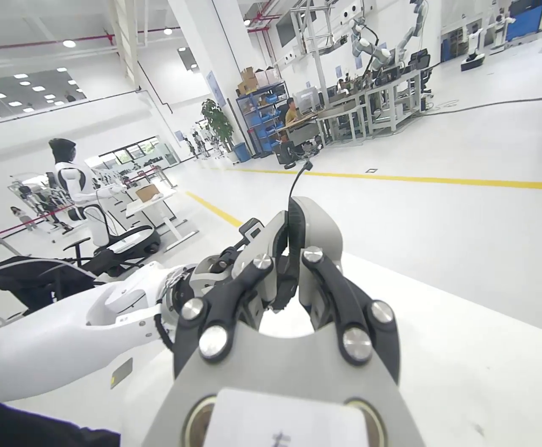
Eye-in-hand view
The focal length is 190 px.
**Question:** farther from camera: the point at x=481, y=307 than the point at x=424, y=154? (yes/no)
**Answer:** no

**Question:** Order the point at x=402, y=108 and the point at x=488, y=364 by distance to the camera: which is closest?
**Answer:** point at x=488, y=364

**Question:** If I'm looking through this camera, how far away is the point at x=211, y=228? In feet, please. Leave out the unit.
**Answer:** 8.7

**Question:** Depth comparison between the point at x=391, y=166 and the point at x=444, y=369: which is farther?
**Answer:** point at x=391, y=166

